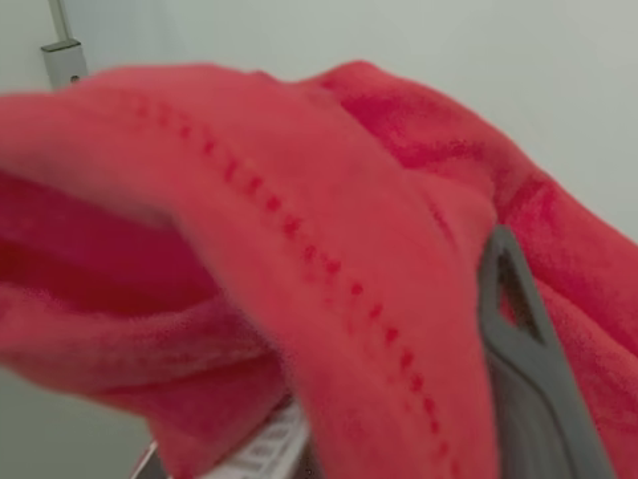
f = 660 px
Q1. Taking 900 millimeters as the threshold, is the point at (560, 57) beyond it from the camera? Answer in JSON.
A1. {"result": false}

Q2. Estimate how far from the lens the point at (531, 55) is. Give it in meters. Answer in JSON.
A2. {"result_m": 0.57}

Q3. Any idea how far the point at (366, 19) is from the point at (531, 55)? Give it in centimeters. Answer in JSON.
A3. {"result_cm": 21}

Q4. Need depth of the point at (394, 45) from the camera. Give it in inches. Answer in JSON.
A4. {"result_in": 27}

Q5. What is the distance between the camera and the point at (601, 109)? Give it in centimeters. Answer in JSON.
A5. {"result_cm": 54}

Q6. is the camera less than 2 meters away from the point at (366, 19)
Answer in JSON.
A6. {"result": true}

